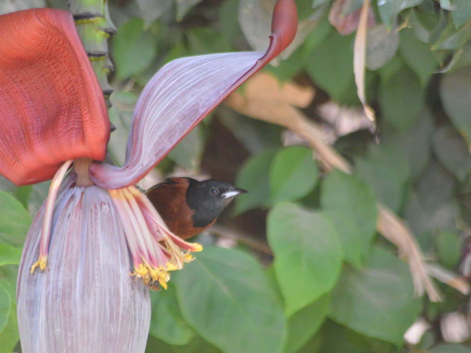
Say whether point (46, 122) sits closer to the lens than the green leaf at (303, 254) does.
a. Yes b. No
a
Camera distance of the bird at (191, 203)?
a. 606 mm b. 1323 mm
a
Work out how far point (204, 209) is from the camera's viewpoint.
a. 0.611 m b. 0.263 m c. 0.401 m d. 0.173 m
a
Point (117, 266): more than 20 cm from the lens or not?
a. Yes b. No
a
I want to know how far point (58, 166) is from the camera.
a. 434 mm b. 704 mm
a
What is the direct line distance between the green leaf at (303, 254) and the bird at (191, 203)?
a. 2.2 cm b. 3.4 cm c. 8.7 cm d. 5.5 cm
c
